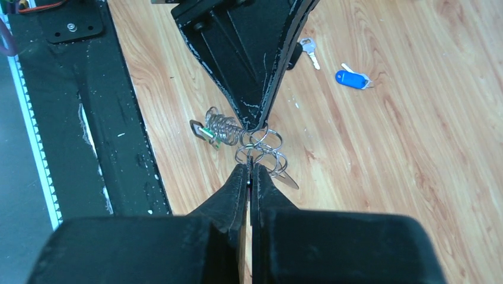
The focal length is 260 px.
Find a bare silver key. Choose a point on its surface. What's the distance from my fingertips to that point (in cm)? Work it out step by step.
Where the fingertips would meet: pixel (238, 171), depth: about 14.9 cm
Bare silver key: pixel (308, 44), depth: about 39.1 cm
Ahead = object depth - fingertip depth = 39.1 - 14.9 = 24.2 cm
Right of the fingertips: about 9.7 cm
Down from the fingertips: about -16.7 cm
Distance = sqrt(ahead^2 + right^2 + down^2) = sqrt(24.2^2 + 9.7^2 + (-16.7)^2) = 31.0 cm
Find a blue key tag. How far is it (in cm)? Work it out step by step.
Location: (352, 79)
Opposite edges: (338, 71), (368, 87)
Span in pixels = sqrt((368 - 338)^2 + (87 - 71)^2) = 34 px
True span: about 5.2 cm
Depth = focal length * true span / span in pixels = 260 * 5.2 / 34 = 39.8 cm
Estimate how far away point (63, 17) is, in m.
0.332
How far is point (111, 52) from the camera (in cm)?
34.0
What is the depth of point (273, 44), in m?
0.138
